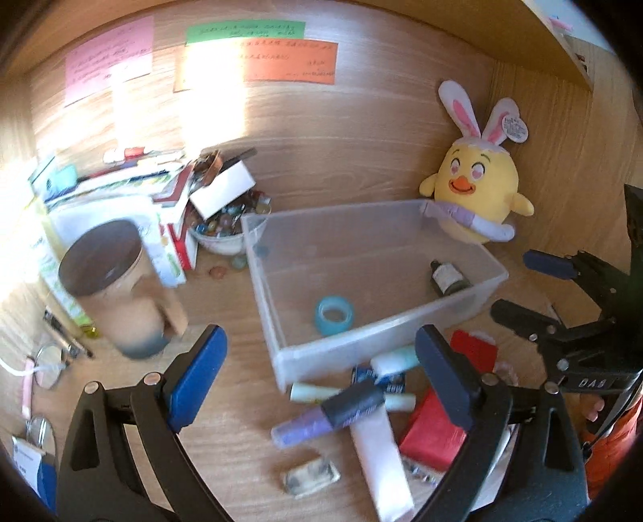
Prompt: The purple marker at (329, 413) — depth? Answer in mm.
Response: 152 mm

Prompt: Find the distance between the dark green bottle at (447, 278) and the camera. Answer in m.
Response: 0.252 m

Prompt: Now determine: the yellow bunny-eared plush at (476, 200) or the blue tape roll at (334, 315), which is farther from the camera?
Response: the yellow bunny-eared plush

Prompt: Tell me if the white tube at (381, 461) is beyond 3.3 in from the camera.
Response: yes

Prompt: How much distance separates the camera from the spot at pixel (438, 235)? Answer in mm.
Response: 319 mm

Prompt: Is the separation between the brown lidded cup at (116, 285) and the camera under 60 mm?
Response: no

